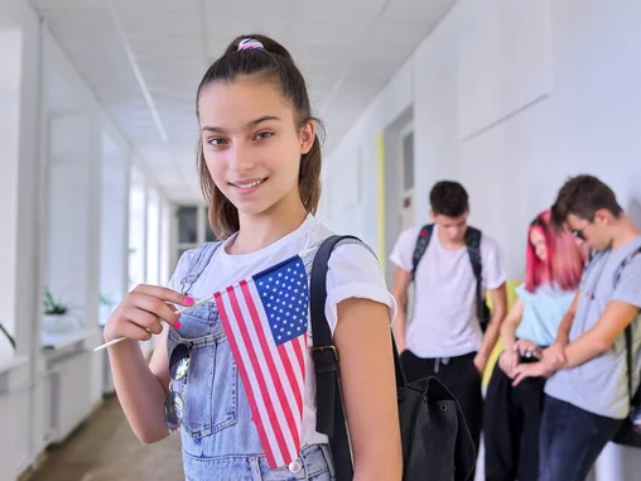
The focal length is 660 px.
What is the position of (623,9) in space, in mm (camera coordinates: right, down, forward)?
(1127, -858, 2487)

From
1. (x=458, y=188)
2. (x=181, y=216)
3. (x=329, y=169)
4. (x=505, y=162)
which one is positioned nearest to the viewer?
(x=458, y=188)

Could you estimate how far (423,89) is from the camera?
16.5 feet

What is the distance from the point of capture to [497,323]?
2.99 meters

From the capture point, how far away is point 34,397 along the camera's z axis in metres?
4.49

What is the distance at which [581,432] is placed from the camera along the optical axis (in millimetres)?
2253

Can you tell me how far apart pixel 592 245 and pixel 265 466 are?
1.84m

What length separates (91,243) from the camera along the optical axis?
20.4 ft

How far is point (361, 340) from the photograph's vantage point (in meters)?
0.87

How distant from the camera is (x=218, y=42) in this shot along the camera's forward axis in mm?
4960

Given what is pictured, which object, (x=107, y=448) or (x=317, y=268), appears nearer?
(x=317, y=268)

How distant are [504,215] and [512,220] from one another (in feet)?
0.41

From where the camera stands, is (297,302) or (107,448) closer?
(297,302)

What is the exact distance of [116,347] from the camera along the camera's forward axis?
38.2 inches

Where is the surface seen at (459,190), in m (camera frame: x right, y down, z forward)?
(0.62, -0.22, 2.96)

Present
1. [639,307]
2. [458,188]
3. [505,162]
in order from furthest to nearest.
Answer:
[505,162] > [458,188] > [639,307]

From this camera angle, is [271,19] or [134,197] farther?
[134,197]

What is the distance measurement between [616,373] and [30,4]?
13.0 ft

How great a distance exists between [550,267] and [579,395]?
617 mm

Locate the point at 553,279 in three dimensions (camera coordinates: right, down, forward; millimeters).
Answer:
(952, 160, 2729)

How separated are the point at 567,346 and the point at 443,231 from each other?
2.98ft

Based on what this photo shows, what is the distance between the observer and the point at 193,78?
584 cm

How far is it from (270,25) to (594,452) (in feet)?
11.4
